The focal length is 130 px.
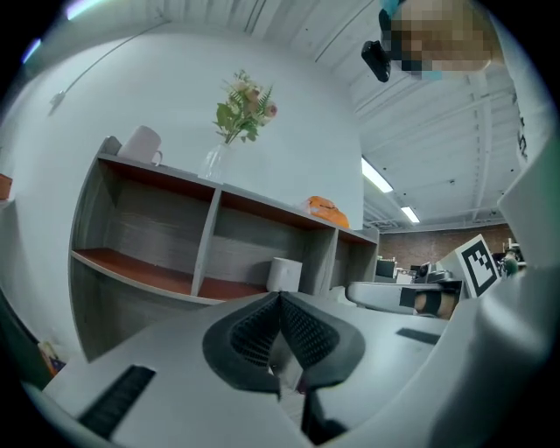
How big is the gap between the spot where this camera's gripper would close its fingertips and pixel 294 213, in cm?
20.6

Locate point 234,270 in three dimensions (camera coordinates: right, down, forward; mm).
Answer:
(-132, 131, 351)

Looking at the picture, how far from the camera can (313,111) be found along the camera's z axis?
1.900 ft

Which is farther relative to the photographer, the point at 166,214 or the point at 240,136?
the point at 240,136

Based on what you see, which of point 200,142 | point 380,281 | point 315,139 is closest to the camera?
point 200,142

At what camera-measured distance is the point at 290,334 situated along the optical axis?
0.285 feet

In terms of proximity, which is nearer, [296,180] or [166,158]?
[166,158]

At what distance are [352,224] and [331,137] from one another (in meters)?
0.470

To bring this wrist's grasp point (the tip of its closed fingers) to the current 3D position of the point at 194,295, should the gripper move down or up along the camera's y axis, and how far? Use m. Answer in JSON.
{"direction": "down", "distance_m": 0.075}

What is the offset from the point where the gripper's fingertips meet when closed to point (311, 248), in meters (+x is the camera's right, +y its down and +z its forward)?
(0.092, 0.027, 0.314)

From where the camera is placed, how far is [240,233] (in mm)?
368

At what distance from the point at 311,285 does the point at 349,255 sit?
0.287 meters

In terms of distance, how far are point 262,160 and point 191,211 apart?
0.905ft

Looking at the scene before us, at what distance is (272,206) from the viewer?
27.7 centimetres

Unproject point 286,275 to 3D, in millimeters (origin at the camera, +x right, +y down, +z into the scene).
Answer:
(14, 123, 310)

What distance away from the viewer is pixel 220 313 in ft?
0.208

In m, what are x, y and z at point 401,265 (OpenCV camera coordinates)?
(4.591, 1.563, 3.890)

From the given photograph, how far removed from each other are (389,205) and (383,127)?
2.679m

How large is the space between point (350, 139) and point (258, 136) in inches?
24.65

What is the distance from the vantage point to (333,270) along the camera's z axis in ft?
1.667

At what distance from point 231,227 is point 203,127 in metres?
0.351

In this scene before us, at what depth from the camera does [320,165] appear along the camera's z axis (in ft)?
1.769

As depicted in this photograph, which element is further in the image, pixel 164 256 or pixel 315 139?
pixel 315 139

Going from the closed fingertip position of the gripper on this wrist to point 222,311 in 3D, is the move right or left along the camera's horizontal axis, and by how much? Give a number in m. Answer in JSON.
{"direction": "left", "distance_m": 0.042}

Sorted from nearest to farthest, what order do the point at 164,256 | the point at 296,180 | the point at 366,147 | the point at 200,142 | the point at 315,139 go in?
1. the point at 164,256
2. the point at 200,142
3. the point at 296,180
4. the point at 315,139
5. the point at 366,147

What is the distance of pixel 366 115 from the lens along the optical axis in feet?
4.133

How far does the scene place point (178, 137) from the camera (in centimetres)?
31.0
